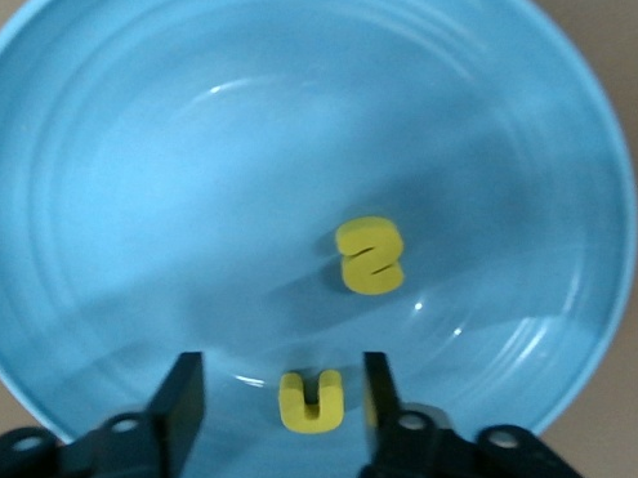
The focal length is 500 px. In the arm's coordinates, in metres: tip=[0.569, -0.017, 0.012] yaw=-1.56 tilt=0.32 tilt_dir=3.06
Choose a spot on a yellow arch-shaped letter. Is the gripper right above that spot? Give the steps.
Yellow arch-shaped letter: pixel (312, 401)
Spot straight below the gripper: (284, 352)
Gap right in the picture ≈ 0.010 m
Gap up in the picture ≈ -0.022 m
Picture right, in the arm's axes = (cos(yaw), sin(yaw)) = (cos(-1.56), sin(-1.56)) = (0.011, -1.000)
Picture up, in the arm's axes = (-sin(yaw), cos(yaw)) = (1.000, 0.011)
Move = gap right × picture right + gap up × picture up = 0.010 × (0.011, -1.000) + (-0.022) × (1.000, 0.011) = (-0.022, -0.010) m
Target = tip + move = (0.569, -0.017) + (-0.022, -0.010) = (0.547, -0.027) m
Distance to move = √((-0.022)² + (-0.010)²) = 0.024 m
Lined up (within 0.02 m)? 0.024 ≥ 0.02, so no
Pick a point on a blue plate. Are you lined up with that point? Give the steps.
Blue plate: pixel (92, 132)
Spot straight below the gripper: (284, 352)
Gap right in the picture ≈ -0.053 m
Gap up in the picture ≈ 0.081 m
Picture right, in the arm's axes = (cos(yaw), sin(yaw)) = (cos(-1.56), sin(-1.56)) = (0.011, -1.000)
Picture up, in the arm's axes = (-sin(yaw), cos(yaw)) = (1.000, 0.011)
Move = gap right × picture right + gap up × picture up = -0.053 × (0.011, -1.000) + 0.081 × (1.000, 0.011) = (0.080, 0.054) m
Target = tip + move = (0.569, -0.017) + (0.080, 0.054) = (0.649, 0.037) m
Distance to move = √(0.080² + 0.054²) = 0.097 m
Lined up (within 0.02 m)? 0.097 ≥ 0.02, so no
